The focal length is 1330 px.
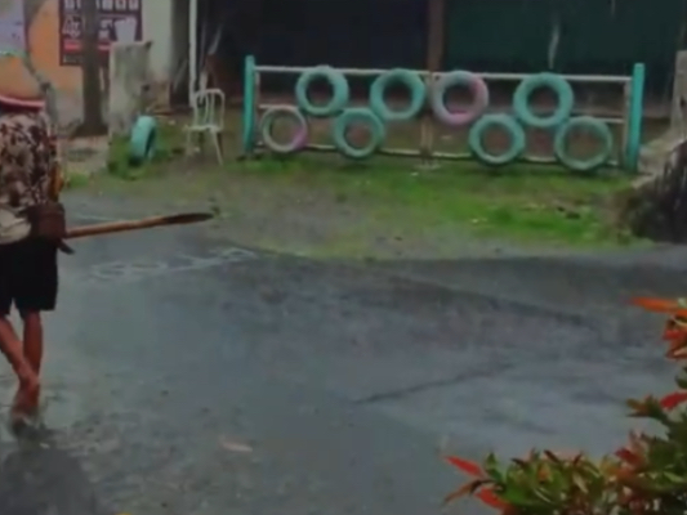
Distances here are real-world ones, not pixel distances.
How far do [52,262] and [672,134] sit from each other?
32.1 ft

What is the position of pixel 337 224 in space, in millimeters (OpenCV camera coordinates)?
(-57, -288, 11619)

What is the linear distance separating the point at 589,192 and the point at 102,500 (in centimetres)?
834

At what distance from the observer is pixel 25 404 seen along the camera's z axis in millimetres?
5937

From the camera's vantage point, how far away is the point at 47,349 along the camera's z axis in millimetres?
7326

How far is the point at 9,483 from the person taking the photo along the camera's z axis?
520 cm

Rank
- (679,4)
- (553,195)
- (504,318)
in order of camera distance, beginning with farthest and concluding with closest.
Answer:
(679,4)
(553,195)
(504,318)

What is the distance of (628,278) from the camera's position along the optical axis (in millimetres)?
9970

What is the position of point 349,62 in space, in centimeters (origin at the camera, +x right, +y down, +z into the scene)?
(9, -277, 1882)

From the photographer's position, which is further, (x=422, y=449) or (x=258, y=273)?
(x=258, y=273)

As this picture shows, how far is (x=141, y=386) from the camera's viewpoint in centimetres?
662

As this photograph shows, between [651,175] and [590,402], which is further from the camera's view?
[651,175]

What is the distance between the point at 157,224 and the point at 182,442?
1199mm

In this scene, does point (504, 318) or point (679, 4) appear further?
point (679, 4)

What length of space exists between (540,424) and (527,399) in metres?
0.40

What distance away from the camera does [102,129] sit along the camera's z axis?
58.4 feet

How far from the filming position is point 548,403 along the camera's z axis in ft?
21.6

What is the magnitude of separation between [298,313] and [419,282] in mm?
1333

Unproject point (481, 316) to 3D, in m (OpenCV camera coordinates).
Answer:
(0.87, 0.37, 8.48)

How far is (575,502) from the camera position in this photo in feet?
7.83

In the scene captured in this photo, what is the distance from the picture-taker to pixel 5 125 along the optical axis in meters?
5.85

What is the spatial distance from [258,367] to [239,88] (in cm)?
1261

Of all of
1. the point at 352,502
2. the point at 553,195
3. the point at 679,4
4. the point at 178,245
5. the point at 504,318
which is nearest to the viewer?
the point at 352,502
